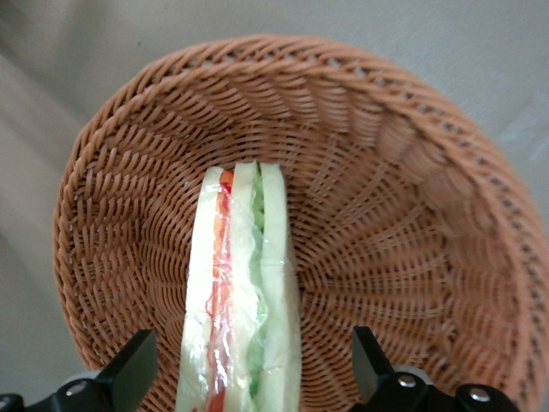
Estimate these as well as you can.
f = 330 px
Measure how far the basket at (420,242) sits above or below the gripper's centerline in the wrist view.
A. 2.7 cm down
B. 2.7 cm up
B.
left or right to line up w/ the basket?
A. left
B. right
B.
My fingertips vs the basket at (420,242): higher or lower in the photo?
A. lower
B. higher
A.
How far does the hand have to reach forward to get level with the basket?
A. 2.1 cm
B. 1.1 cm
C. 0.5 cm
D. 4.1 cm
D.
